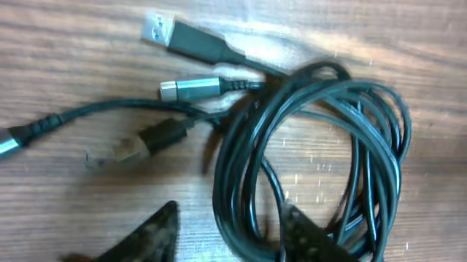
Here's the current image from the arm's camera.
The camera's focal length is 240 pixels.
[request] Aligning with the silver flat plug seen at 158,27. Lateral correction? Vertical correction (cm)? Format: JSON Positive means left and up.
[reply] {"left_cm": 3.4, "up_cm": 6.8}
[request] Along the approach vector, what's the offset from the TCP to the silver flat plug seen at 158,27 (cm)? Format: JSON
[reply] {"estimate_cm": 4.7}
